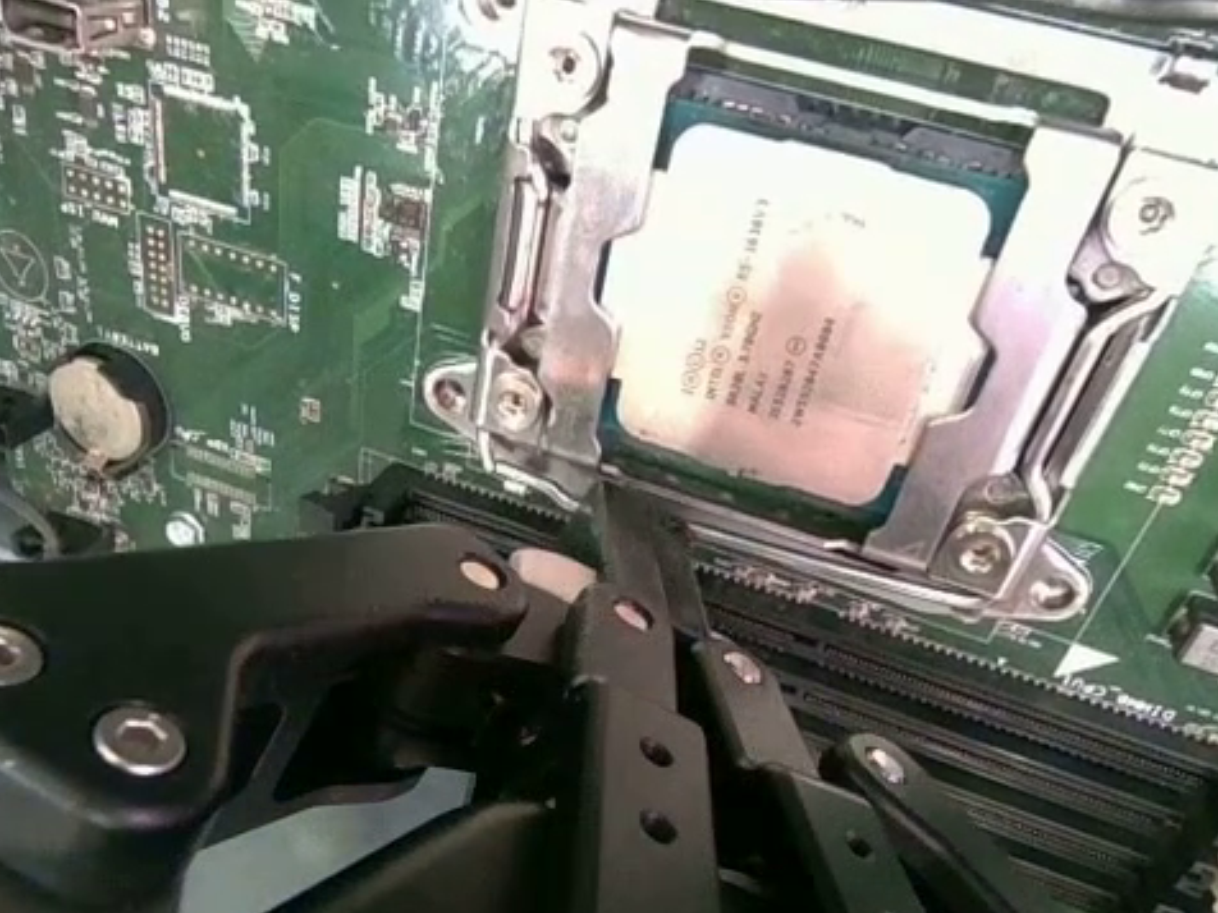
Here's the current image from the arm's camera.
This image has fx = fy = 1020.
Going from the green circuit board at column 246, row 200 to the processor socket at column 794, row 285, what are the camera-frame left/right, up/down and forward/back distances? 7.8 centimeters to the right, 2.2 centimeters down, 3.0 centimeters back
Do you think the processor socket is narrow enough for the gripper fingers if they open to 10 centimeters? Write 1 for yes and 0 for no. 1
